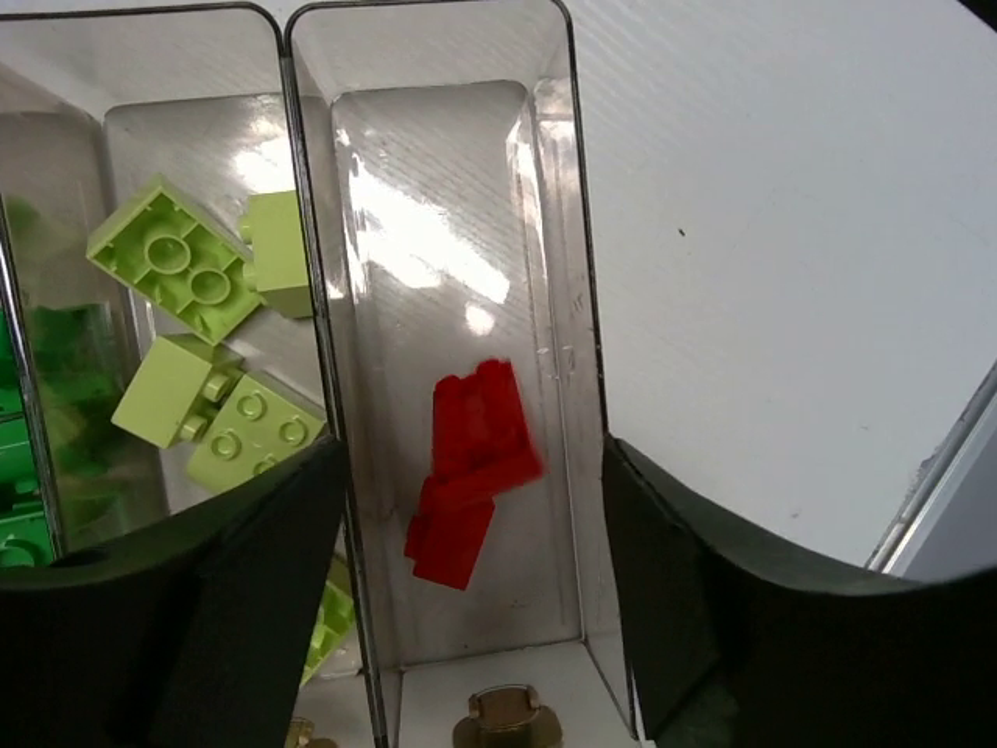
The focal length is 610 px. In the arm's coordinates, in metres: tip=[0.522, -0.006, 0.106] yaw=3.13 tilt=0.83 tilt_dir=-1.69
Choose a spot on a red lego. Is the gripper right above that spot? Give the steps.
Red lego: at (472, 472)
Spot straight below the gripper: (459, 419)
Gap right in the image ≈ 0.005 m
Gap up in the image ≈ -0.018 m
Image right, in the arm's axes = (cos(yaw), sin(yaw)) = (cos(3.13), sin(3.13)) = (-1.000, 0.012)
Image up, in the arm's axes = (-sin(yaw), cos(yaw)) = (-0.012, -1.000)
Move = gap right × image right + gap up × image up = 0.005 × (-1.000, 0.012) + (-0.018) × (-0.012, -1.000) = (-0.005, 0.018) m
New position = tip + move = (0.522, -0.006) + (-0.005, 0.018) = (0.517, 0.012) m
Length of the move = √((-0.005)² + 0.018²) = 0.019 m
Lined up (within 0.02 m)? 0.019 < 0.02, so yes
